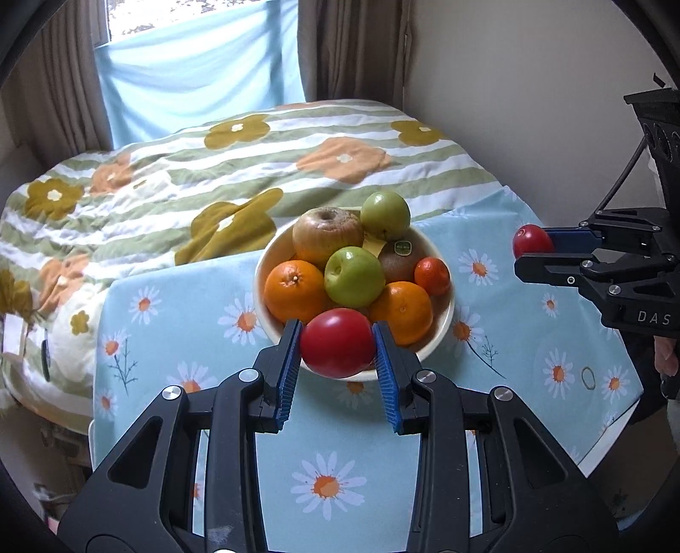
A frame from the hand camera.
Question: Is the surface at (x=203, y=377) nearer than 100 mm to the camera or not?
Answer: no

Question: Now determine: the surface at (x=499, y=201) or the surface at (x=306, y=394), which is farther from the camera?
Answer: surface at (x=499, y=201)

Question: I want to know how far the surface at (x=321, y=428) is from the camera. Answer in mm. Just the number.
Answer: 196

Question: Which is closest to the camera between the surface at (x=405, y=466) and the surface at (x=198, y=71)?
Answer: surface at (x=405, y=466)

